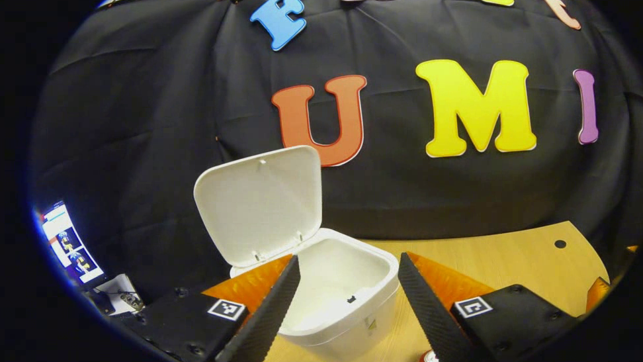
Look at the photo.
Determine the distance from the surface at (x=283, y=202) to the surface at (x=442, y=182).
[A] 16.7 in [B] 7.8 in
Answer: A
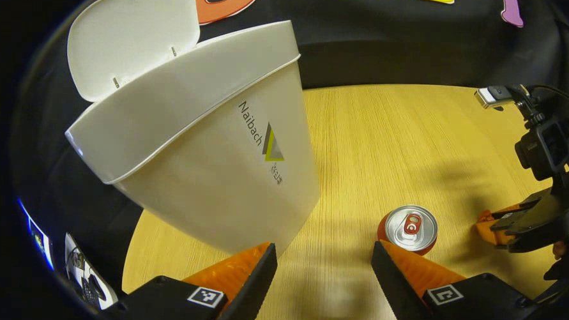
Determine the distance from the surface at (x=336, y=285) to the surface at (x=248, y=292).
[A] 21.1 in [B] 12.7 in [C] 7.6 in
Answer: C
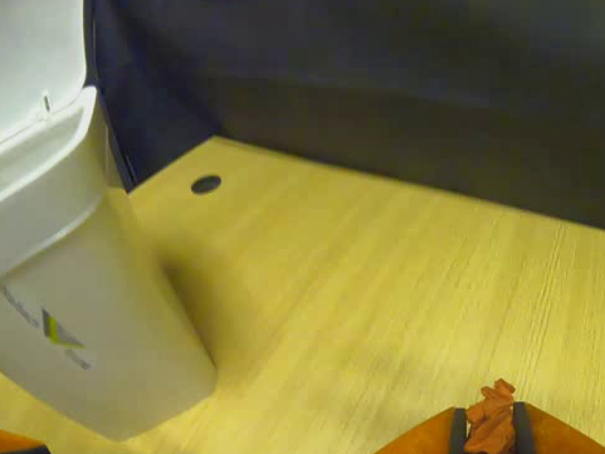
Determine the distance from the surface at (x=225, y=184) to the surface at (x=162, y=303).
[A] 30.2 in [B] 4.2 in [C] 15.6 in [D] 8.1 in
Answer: C
